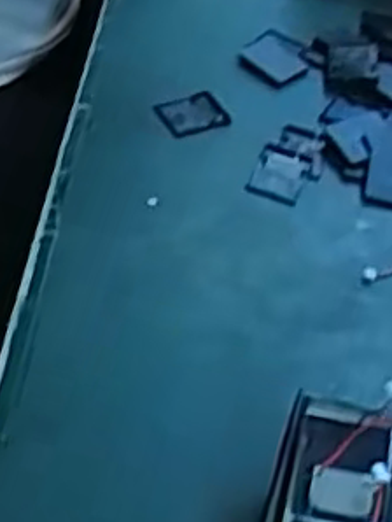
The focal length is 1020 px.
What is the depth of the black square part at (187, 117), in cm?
49.9
